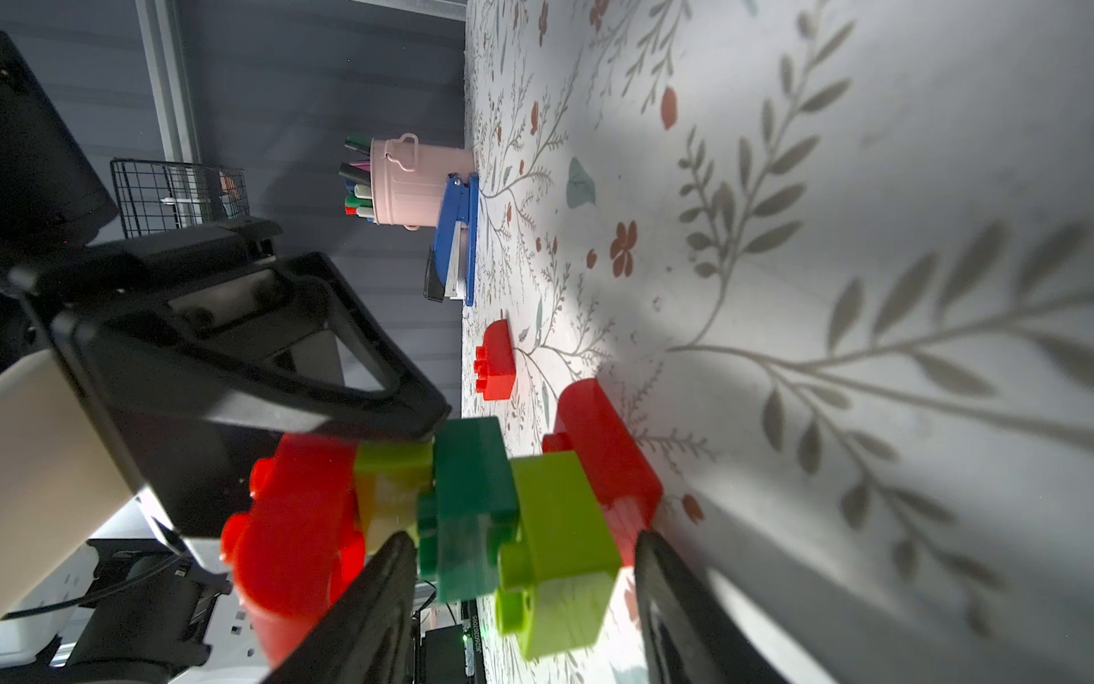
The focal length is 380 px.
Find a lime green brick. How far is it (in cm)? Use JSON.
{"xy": [560, 564], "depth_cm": 8.2}
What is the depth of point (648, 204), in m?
0.10
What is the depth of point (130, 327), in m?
0.10
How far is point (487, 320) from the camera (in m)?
0.37
